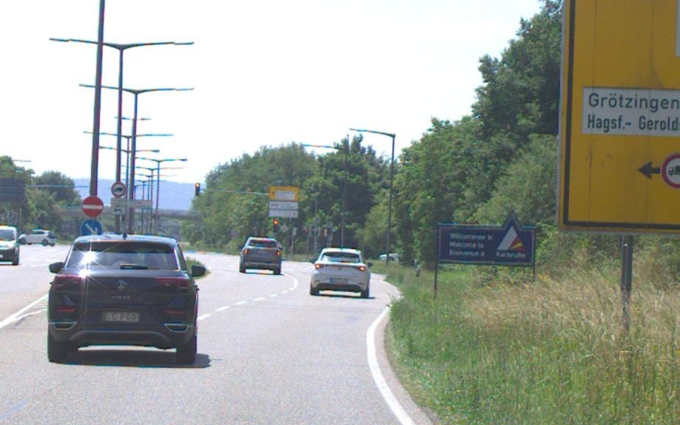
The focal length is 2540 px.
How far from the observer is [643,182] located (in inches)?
1044

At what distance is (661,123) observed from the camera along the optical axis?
26.5 meters

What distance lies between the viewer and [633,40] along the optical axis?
2647 cm

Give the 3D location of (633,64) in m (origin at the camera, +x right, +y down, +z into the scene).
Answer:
(3.03, -1.52, 26.47)

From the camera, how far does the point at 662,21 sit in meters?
26.5

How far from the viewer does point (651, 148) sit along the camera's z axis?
86.8ft

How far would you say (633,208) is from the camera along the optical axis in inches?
1041

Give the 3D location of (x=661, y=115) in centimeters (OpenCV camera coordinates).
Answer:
(333, -100, 2654)

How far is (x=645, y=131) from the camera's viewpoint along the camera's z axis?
26.5 metres

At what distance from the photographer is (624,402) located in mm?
22637

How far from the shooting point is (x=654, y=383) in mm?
21411
